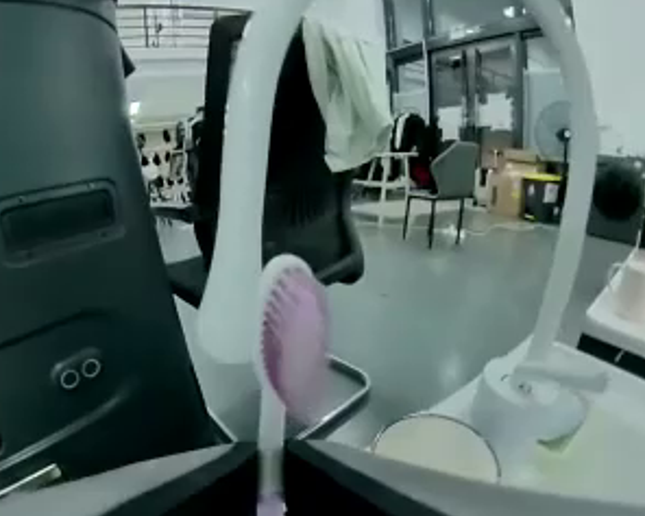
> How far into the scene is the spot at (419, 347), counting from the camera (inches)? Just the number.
52.5
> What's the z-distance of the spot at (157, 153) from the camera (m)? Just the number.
4.588
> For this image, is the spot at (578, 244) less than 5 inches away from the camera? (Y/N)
N
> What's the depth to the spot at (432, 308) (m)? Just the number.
1.672
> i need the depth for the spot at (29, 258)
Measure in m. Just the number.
0.230
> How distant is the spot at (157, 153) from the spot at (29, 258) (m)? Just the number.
5.166
